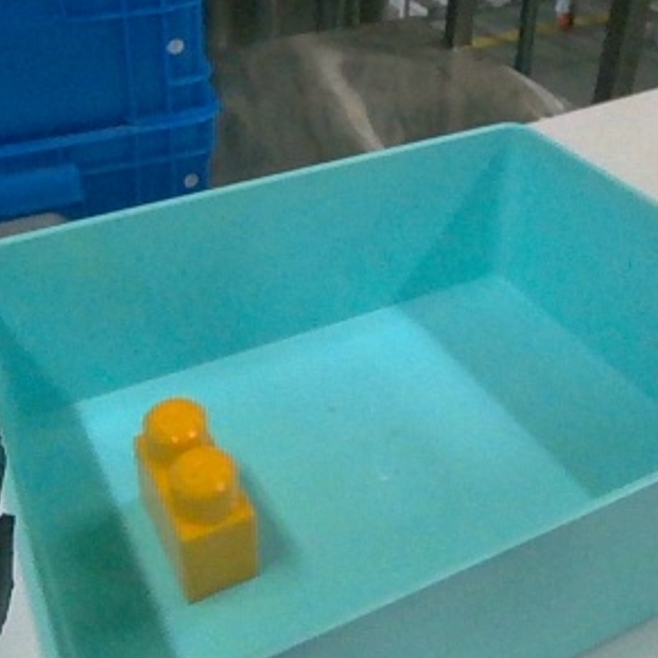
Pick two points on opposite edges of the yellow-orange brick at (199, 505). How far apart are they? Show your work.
Real size ~ 7.9 cm
Edge pixels: (154, 405), (235, 584)
Size in pixels = sqrt((235 - 154)**2 + (584 - 405)**2) = 196 px
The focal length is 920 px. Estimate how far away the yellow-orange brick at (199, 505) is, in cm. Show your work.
Distance from the camera = focal length * real size / size in pixels = 920 * 7.9 / 196 = 37.1 cm
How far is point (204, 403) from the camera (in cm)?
47.3
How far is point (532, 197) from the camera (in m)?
0.524
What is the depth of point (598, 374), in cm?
49.1
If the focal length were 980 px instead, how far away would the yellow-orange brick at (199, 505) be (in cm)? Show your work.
Distance from the camera = focal length * real size / size in pixels = 980 * 7.9 / 196 = 39.5 cm
